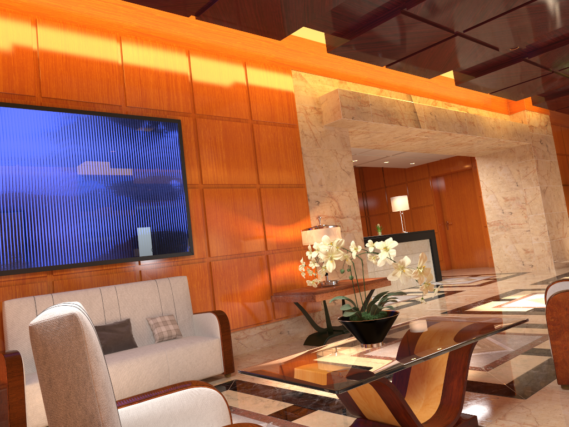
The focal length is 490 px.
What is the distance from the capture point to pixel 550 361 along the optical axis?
12.1ft

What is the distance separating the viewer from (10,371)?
329 centimetres

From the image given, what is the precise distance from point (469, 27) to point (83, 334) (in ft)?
18.0

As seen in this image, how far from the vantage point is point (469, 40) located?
19.4 feet

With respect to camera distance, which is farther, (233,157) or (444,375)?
(233,157)

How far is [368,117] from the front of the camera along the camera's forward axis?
7.06 meters

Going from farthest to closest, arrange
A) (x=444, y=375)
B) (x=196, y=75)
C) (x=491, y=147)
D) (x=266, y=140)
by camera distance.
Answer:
(x=491, y=147) → (x=266, y=140) → (x=196, y=75) → (x=444, y=375)

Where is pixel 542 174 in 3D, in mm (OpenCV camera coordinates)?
(5664, -428, 10828)

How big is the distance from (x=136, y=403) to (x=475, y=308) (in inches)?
228

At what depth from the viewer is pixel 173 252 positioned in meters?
4.97

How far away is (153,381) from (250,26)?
336cm

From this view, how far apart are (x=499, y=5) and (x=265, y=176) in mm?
3144

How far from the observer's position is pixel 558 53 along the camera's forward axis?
674 centimetres

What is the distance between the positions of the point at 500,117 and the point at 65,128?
9256mm

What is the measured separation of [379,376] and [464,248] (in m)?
12.6

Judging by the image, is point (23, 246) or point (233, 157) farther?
point (233, 157)

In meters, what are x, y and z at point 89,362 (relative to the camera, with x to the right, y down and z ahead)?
(-0.49, 0.42, 1.24)

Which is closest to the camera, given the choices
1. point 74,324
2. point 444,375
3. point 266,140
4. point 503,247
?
point 74,324

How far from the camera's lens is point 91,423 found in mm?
1204

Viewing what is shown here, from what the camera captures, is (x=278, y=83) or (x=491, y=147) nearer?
(x=278, y=83)

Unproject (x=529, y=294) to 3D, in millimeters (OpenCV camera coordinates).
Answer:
(3609, 1479, 7244)

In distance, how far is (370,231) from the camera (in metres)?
15.8

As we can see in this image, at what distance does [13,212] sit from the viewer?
4082mm
